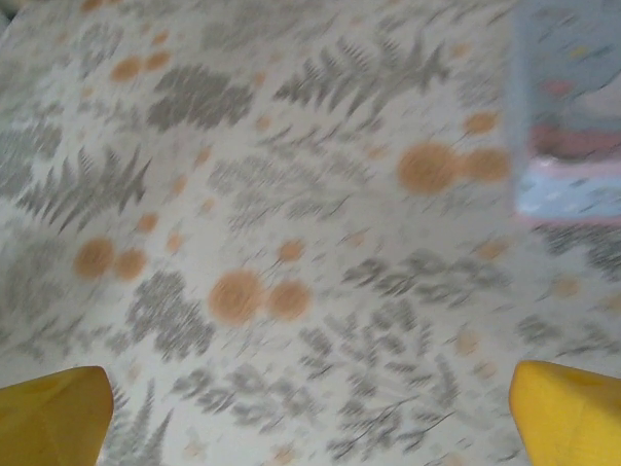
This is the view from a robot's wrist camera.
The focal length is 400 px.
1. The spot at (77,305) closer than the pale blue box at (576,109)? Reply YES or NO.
NO
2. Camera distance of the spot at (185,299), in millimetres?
Depth: 308 millimetres.
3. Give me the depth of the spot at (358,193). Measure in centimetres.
Approximately 30.9 centimetres.
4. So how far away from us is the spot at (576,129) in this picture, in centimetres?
About 20.6 centimetres from the camera.
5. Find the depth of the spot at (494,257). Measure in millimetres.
Looks like 263 millimetres.
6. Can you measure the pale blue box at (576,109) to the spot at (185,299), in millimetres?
About 281 millimetres apart.
